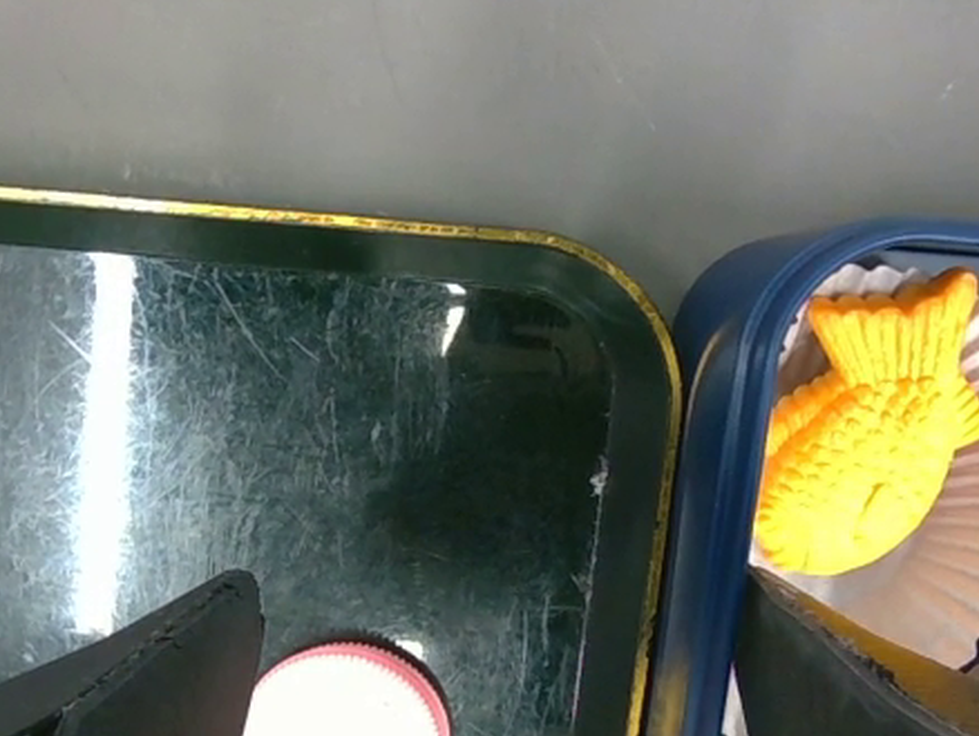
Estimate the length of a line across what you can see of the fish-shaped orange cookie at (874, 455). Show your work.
True size ≈ 5.5 cm
Endpoints: (858, 567), (899, 293)
Size in pixels = √((899 − 858)² + (567 − 293)²) = 277 px
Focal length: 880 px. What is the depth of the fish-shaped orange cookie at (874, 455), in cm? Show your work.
Depth = focal length × true size ÷ size in pixels = 880 × 5.5 ÷ 277 = 17.5 cm
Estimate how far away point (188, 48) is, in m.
0.168
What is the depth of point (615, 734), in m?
0.195
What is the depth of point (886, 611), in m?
0.189
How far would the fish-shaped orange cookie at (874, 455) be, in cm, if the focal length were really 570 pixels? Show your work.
Depth = focal length × true size ÷ size in pixels = 570 × 5.5 ÷ 277 = 11.3 cm
